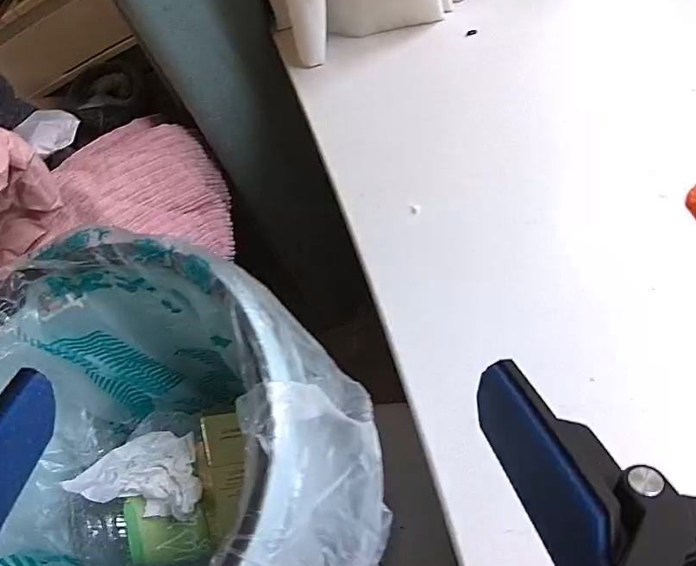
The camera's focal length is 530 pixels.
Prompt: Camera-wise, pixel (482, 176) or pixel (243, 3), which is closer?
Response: pixel (482, 176)

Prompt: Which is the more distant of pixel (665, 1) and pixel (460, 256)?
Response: pixel (665, 1)

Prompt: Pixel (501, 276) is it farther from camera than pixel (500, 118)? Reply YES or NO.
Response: NO

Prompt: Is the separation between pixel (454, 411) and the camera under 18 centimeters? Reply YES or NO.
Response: NO

